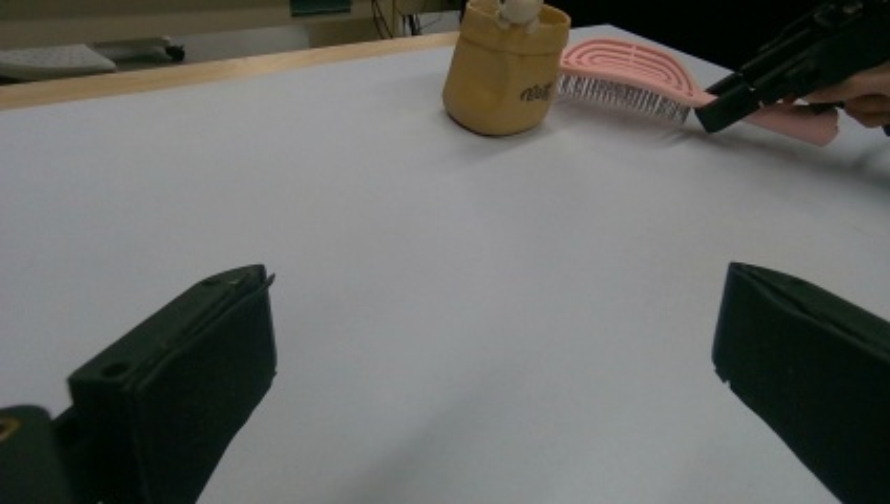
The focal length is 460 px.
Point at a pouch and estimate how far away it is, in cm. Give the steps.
Pixel: (504, 68)
Edges: (453, 51), (556, 80)
Apparent span = √((556 − 453)² + (80 − 51)²) = 107 px
Physical span ≈ 7.6 cm
Depth = focal length × physical span ÷ apparent span = 460 × 7.6 ÷ 107 = 32.7 cm
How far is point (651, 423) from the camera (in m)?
0.170
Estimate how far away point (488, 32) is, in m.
0.291
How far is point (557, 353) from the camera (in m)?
0.190
